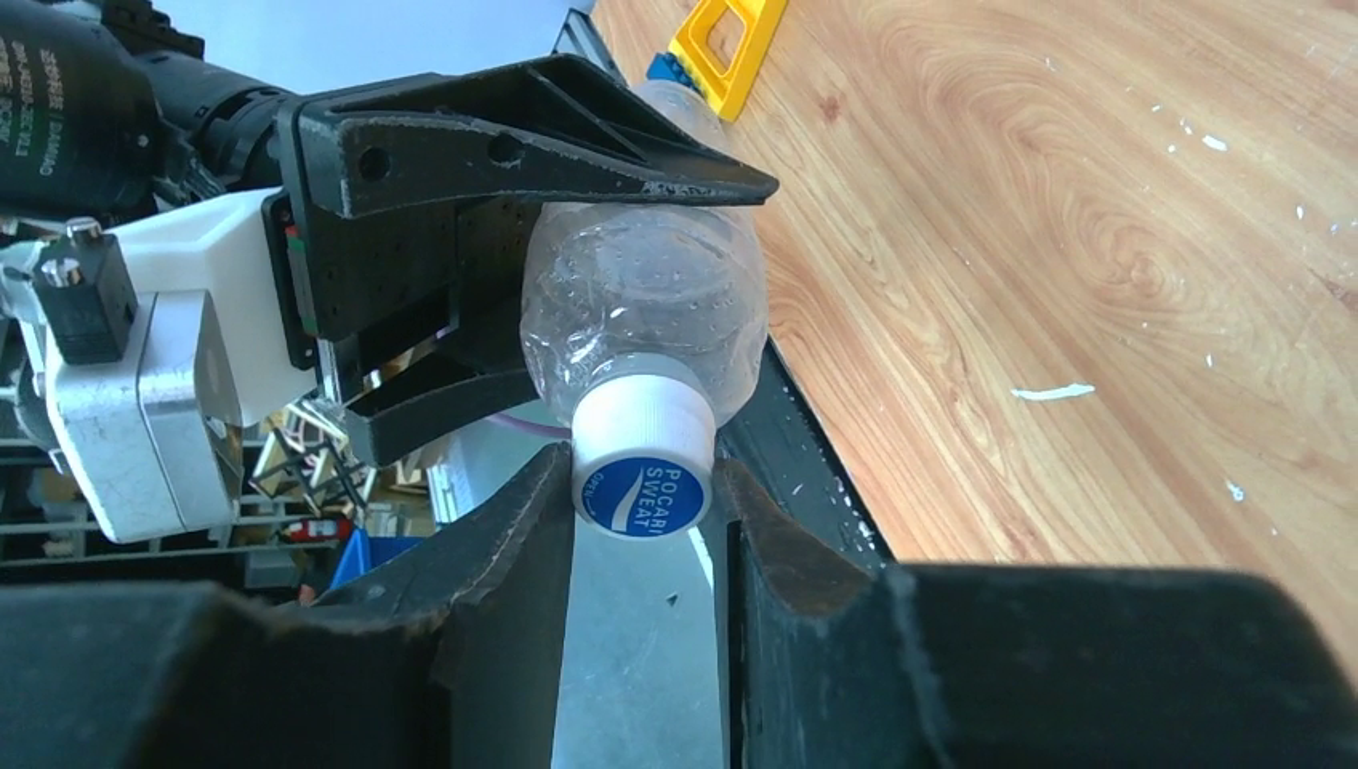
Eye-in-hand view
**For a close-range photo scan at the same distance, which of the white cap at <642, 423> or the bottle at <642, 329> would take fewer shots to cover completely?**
the white cap

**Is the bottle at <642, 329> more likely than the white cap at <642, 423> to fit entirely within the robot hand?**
no

